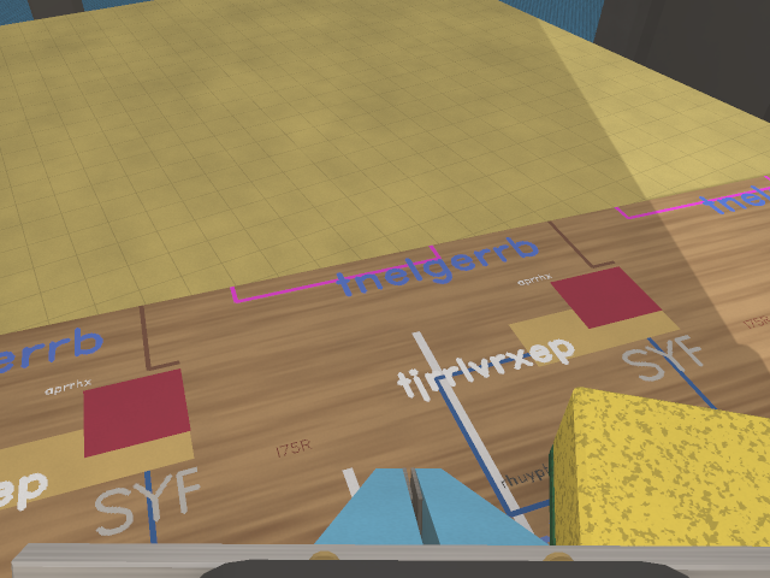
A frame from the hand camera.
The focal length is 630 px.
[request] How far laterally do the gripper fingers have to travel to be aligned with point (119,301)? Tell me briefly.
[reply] About 109 mm to the left.
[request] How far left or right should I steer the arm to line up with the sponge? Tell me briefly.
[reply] It's 76 mm to the right.
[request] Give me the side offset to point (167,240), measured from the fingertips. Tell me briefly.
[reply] I'd say 98 mm to the left.
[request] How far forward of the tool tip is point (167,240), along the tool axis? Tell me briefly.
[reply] Approx. 162 mm.
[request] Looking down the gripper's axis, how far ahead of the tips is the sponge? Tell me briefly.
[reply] 20 mm ahead.
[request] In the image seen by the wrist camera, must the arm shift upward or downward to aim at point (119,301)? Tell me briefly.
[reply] Move the hand up.
